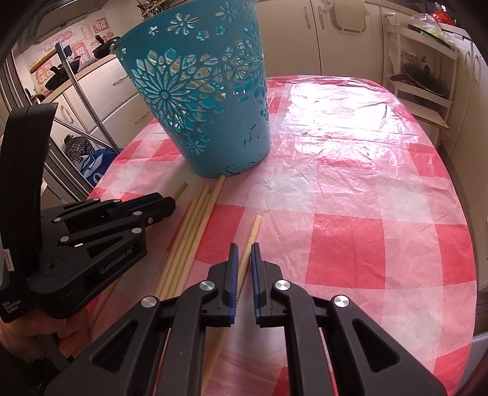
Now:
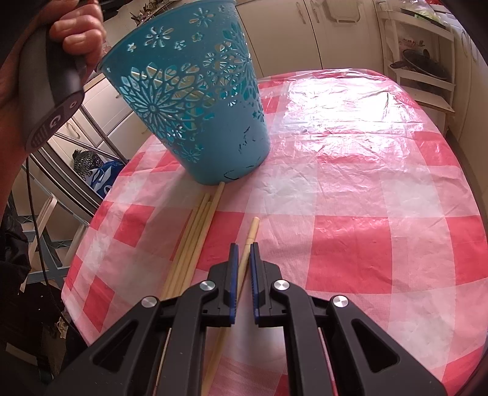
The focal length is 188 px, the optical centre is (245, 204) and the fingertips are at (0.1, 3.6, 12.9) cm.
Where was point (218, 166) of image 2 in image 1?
[221, 159]
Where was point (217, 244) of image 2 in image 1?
[217, 236]
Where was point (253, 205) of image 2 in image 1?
[254, 200]
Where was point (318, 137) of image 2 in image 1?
[318, 140]
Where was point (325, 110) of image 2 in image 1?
[325, 115]
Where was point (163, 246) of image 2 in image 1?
[159, 236]
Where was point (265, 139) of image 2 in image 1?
[268, 137]
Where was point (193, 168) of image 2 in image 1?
[194, 159]
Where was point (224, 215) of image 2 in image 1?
[224, 208]
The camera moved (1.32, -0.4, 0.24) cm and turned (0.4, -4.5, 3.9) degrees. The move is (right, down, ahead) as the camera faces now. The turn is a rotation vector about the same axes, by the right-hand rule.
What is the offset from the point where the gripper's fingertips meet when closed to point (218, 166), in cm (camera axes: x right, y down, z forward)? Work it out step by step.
In image 1: (221, 159)
Lens distortion: small
Corrected for the turn = (221, 159) rotated by (-0.4, 4.5, -3.9) degrees = (233, 162)
Disparity in x = 233 - 218 = 15 px
Pixels from centre = 233 - 245 = -12 px
Depth = (focal length * move right - pixels from centre * move ahead) / disparity = (188 * 1.32 - (-12) * 0.24) / 15 = (248.16 - (-2.88)) / 15 = 251.04 / 15 = 16.7 cm
Right of the camera = (x - centre x) * depth / focal length = (218 - 245) * 16.7 / 188 = -2.4 cm
Down from the camera = (y - centre y) * depth / focal length = (166 - 204) * 16.7 / 188 = -3.4 cm
From the fingertips = (right, down, depth) - fingertips = (-2.4, -3.4, 16.7) - (0.1, 3.6, 12.9) = (-2.5, -7.0, 3.8) cm
Would the fingertips close on that exact spot? no
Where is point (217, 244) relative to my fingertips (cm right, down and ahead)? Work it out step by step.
In image 1: (217, 236)
Lens distortion: small
Corrected for the turn = (217, 236) rotated by (-0.4, 4.5, -3.9) degrees = (234, 238)
Disparity in x = 234 - 217 = 17 px
Pixels from centre = 234 - 245 = -11 px
Depth = (focal length * move right - pixels from centre * move ahead) / disparity = (188 * 1.32 - (-11) * 0.24) / 17 = (248.16 - (-2.64)) / 17 = 250.8 / 17 = 14.8 cm
Right of the camera: about -2.2 cm
Down from the camera: about 3.3 cm
From the fingertips = (right, down, depth) - fingertips = (-2.2, 3.3, 14.8) - (0.1, 3.6, 12.9) = (-2.3, -0.3, 1.9) cm
Would the fingertips close on that exact spot? no
